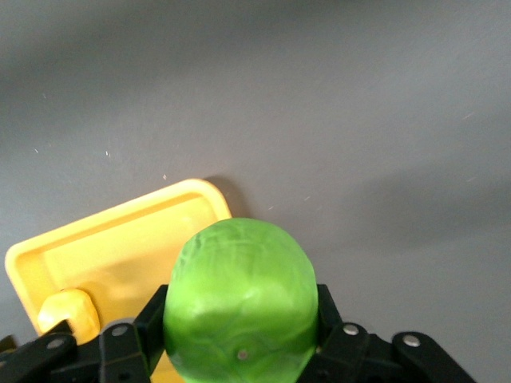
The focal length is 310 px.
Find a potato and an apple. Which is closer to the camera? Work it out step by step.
Potato: pixel (69, 311), depth ≈ 39.3 cm
Apple: pixel (239, 296), depth ≈ 11.3 cm
Comparison: 11.3 < 39.3
Closer: apple
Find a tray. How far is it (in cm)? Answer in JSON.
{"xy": [120, 239], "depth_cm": 40.4}
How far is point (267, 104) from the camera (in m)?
0.33
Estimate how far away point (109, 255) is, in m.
0.41
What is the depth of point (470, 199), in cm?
31.0
